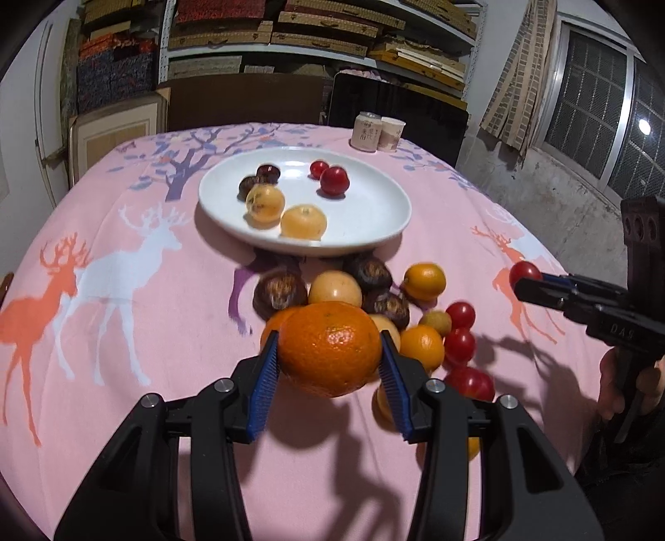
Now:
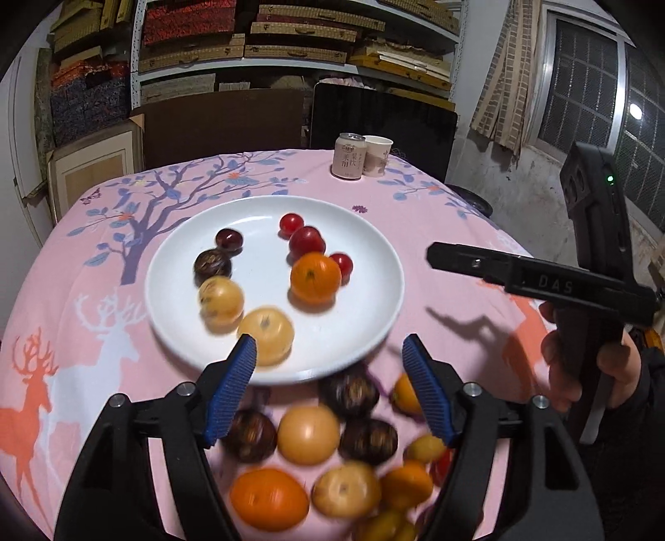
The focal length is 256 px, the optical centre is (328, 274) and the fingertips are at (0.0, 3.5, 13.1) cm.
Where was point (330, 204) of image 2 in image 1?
[352, 159]
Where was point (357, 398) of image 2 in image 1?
[375, 274]
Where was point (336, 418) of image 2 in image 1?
[359, 286]
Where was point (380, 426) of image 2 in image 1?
[394, 298]
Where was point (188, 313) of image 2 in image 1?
[235, 215]
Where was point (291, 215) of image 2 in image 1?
[319, 161]
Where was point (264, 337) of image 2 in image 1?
[304, 220]
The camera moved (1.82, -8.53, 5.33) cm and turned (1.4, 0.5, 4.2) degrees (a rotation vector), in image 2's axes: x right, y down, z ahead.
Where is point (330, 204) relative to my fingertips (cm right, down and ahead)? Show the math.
In image 1: (352, 159)
Lens distortion: too large to triangulate
Estimated depth: about 32.9 cm
Right of the camera: about 0.2 cm
Down from the camera: about -9.2 cm
Offset = (right, down, depth) - fingertips = (0.2, -9.2, 32.9) - (0.0, 3.5, 13.1) = (0.2, -12.7, 19.8) cm
Between the fingers? no
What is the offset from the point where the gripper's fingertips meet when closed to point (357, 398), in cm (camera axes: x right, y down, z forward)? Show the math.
In image 1: (375, 274)
Lens distortion: too large to triangulate
Estimated depth: about 16.6 cm
Right of the camera: about 2.0 cm
Down from the camera: about 8.8 cm
Offset = (right, down, depth) - fingertips = (2.0, 8.8, 16.6) - (0.0, 3.5, 13.1) = (2.0, 5.3, 3.5) cm
Between the fingers? no
